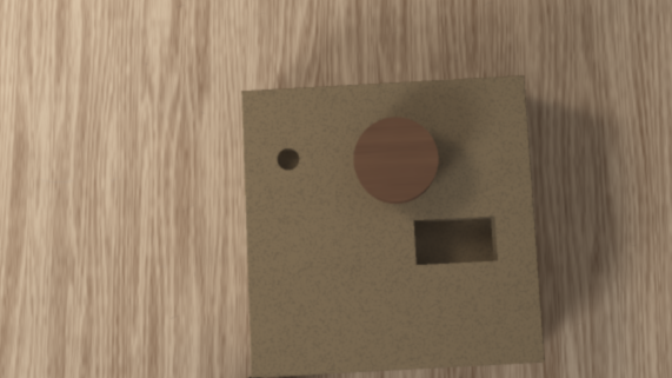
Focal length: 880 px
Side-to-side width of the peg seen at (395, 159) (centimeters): 4.7
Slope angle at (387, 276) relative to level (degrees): 0
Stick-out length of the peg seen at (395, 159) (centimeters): 2.0
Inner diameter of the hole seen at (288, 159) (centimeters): 1.3
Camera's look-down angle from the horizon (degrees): 83
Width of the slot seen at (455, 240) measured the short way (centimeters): 2.5
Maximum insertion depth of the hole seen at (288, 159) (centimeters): 0.9
